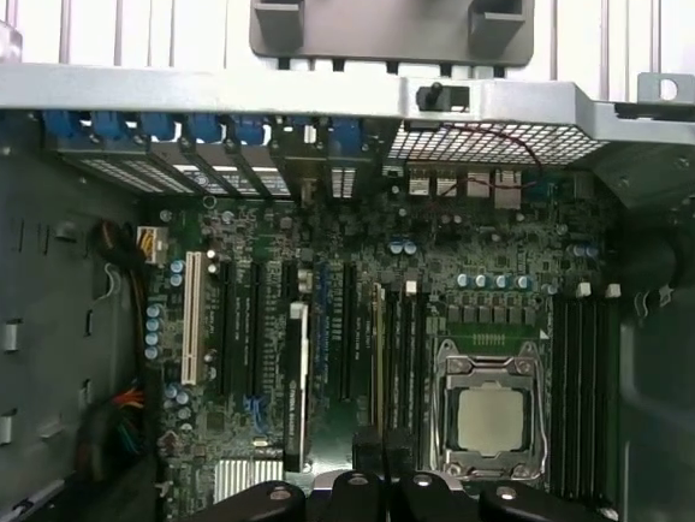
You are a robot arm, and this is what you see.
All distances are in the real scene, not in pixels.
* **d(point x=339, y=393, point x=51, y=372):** 165 millimetres.
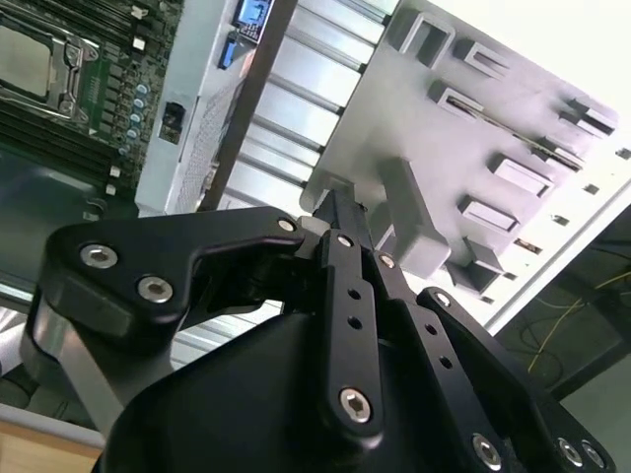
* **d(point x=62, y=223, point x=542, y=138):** 419 millimetres.
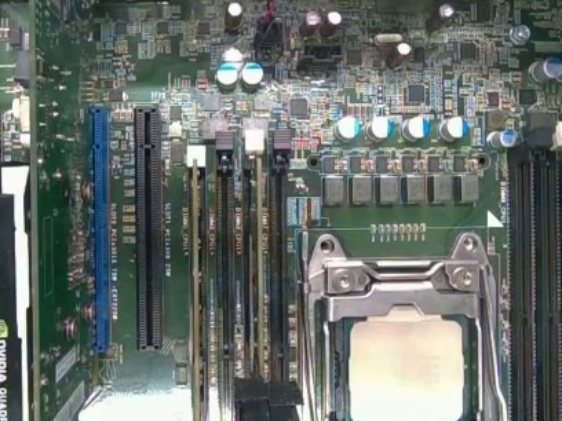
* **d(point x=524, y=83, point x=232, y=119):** 116 millimetres.
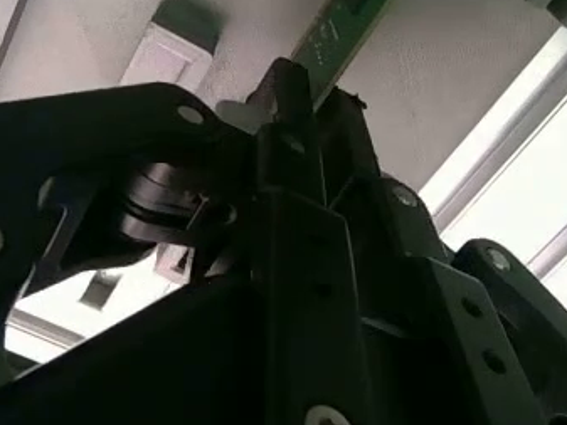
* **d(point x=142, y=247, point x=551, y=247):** 151 millimetres.
